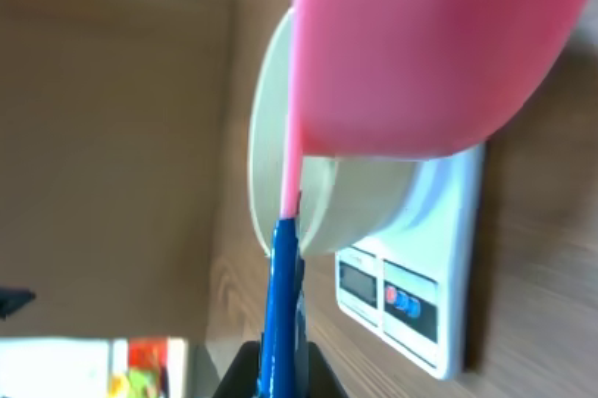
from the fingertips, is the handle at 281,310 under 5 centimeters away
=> yes
